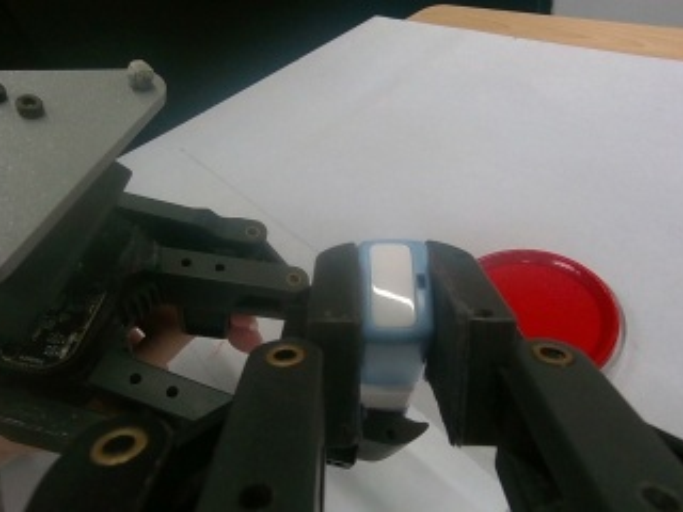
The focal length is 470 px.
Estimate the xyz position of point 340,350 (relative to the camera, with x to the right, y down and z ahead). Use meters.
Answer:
(0.000, 0.015, 0.075)

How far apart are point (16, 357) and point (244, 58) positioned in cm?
75.1

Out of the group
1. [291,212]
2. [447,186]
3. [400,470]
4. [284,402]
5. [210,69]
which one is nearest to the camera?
[284,402]

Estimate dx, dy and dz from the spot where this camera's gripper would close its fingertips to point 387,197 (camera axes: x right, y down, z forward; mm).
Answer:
(20, -46, 197)

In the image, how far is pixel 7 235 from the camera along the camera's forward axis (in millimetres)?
75

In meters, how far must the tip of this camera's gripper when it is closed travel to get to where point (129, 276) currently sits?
0.072

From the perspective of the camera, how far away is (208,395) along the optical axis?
121 mm

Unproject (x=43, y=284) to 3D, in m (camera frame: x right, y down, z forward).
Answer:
(-0.063, 0.006, 0.098)

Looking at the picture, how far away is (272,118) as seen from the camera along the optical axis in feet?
1.416

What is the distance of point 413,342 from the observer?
0.286 ft

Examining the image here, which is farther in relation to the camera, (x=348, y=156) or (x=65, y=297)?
(x=348, y=156)

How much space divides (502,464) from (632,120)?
0.309m

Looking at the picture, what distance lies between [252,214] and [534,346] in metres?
0.283

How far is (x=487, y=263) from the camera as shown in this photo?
0.229 meters

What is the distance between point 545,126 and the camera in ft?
1.054

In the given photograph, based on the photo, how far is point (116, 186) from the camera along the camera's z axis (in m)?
0.110

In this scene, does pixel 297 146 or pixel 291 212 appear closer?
pixel 291 212

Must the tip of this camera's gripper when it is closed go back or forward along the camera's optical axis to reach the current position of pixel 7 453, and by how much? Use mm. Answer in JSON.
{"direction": "forward", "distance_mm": 30}

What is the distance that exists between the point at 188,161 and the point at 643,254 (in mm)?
351

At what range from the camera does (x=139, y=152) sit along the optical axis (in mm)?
449

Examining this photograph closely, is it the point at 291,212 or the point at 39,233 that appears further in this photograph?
the point at 291,212

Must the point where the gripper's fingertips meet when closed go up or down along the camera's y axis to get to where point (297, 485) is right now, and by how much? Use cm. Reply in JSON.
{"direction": "down", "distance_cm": 1.7}

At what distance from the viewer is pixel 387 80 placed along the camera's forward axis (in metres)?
0.431

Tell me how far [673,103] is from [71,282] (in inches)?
14.27

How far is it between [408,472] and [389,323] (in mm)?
121

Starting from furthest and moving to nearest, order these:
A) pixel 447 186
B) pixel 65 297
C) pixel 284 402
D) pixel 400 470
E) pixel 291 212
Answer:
pixel 291 212
pixel 447 186
pixel 400 470
pixel 65 297
pixel 284 402

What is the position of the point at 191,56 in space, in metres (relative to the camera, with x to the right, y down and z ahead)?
(-0.236, -0.314, 0.729)
